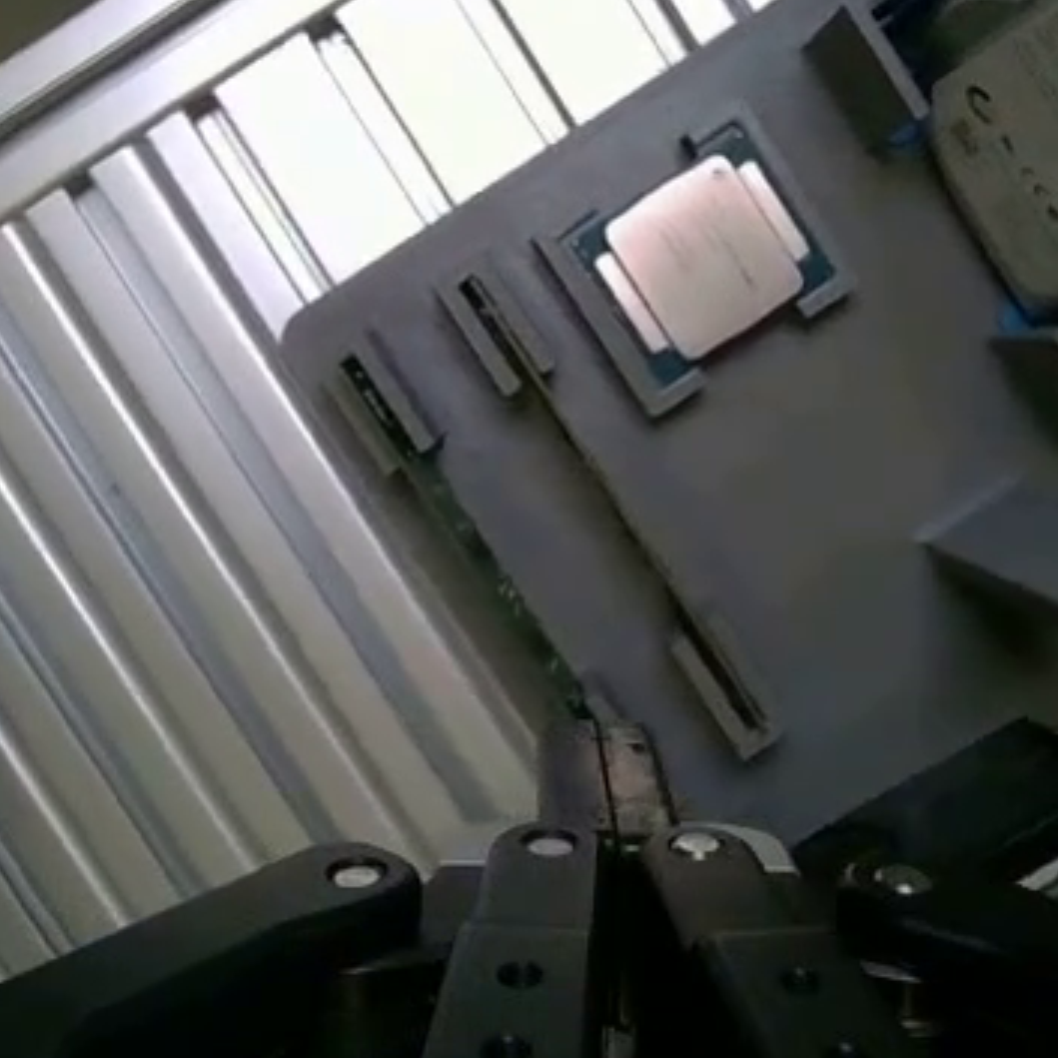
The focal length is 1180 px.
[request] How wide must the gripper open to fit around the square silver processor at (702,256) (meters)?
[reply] Roughly 0.049 m.
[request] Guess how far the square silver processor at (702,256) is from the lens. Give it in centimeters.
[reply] Maybe 30.2 cm.
